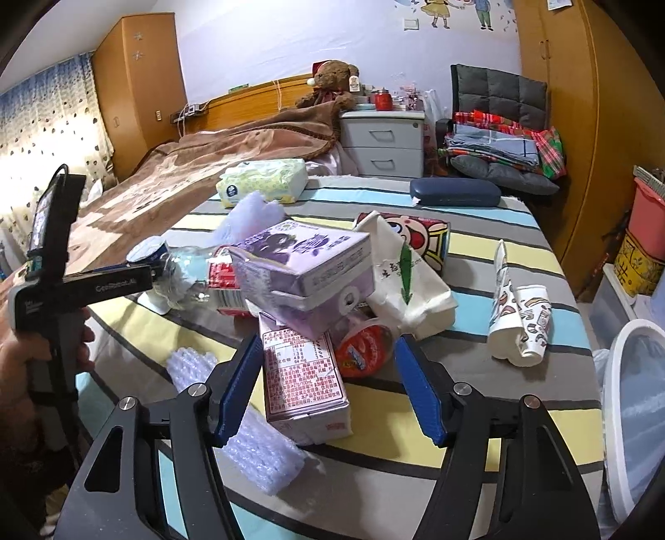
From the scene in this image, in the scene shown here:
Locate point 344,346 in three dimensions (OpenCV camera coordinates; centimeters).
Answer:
(1.0, 4.0, 13.9)

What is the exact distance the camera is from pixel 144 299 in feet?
0.781

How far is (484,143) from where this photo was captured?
0.714 metres

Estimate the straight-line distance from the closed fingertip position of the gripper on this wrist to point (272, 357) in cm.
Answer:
3.0

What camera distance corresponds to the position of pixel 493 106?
0.705 m

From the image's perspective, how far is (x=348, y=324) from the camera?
0.470 feet

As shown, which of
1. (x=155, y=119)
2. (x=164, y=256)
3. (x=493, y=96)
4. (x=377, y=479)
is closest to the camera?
(x=377, y=479)

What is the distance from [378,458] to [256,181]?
0.371m

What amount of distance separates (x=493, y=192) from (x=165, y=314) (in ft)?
1.474

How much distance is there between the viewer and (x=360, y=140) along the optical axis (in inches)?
39.30

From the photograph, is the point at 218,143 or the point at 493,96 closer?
the point at 493,96

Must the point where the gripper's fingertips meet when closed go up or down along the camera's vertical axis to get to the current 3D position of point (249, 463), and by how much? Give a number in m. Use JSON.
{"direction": "down", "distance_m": 0.057}

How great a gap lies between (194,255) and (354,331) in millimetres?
138

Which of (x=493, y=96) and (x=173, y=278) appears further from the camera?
(x=493, y=96)

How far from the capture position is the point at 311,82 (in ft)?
3.373

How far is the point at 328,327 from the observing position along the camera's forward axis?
120 mm

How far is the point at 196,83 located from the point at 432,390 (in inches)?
93.92

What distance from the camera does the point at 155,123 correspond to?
1.398 metres

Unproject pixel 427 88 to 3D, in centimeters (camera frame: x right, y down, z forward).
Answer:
(54.2, -100.4, 102.7)

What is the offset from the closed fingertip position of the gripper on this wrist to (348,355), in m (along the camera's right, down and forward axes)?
(0.012, 0.010, 0.012)

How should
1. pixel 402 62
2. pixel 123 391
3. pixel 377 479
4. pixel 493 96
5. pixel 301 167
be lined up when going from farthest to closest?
pixel 402 62, pixel 493 96, pixel 301 167, pixel 123 391, pixel 377 479

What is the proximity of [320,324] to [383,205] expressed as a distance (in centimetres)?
26.5

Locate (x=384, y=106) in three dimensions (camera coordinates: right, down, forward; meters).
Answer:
(0.254, -0.740, 0.925)

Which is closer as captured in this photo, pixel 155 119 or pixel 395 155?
pixel 395 155

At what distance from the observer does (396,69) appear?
1032 mm

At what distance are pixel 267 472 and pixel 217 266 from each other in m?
0.139

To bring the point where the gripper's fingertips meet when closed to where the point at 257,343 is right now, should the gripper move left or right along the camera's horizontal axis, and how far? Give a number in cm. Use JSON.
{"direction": "left", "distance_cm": 3.1}
